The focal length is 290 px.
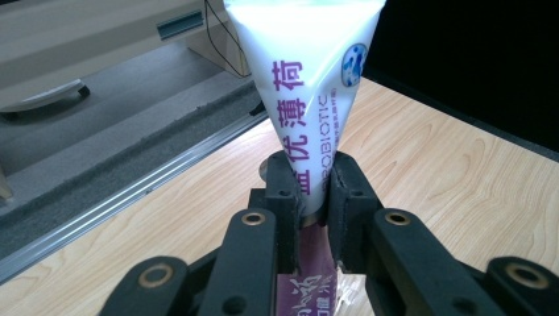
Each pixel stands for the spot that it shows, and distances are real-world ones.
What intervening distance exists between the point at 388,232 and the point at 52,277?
1.122ft

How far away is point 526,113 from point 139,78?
6.083ft

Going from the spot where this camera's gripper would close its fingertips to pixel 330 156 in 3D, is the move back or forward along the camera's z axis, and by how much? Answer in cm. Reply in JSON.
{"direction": "back", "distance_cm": 2.6}

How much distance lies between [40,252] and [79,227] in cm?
12.8

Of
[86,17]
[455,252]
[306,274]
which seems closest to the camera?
[306,274]

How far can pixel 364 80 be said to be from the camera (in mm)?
489

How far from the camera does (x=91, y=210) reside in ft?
3.42

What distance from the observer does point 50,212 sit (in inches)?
41.27

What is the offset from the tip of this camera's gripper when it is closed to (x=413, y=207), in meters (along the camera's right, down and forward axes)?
(0.138, 0.047, 0.202)

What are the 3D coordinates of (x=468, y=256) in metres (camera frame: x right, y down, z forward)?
(0.184, 0.095, 0.276)

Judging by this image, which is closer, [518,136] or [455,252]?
[455,252]

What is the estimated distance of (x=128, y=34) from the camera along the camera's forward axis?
1114 mm

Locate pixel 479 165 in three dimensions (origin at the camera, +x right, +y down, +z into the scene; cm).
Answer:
(24.7, 0.9, 35.2)

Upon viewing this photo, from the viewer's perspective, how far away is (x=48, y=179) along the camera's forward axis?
115.4 centimetres

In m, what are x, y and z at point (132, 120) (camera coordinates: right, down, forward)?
(-0.719, -0.185, 1.390)

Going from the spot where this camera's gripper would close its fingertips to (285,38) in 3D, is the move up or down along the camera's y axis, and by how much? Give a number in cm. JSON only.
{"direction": "up", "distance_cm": 3.7}

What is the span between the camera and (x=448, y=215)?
30.7cm

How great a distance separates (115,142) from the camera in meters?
1.29

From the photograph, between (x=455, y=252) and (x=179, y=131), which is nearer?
(x=455, y=252)

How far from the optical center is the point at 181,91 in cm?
154.5

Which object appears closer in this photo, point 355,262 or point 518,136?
point 355,262

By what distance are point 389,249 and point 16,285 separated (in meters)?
0.36

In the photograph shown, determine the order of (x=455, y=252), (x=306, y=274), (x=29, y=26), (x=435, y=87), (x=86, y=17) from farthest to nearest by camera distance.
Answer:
(x=435, y=87)
(x=86, y=17)
(x=29, y=26)
(x=455, y=252)
(x=306, y=274)

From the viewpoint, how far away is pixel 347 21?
0.229ft

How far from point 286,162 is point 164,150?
1.26 meters

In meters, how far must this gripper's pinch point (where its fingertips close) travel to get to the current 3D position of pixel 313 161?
0.03

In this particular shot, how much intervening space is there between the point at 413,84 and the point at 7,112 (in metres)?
2.04
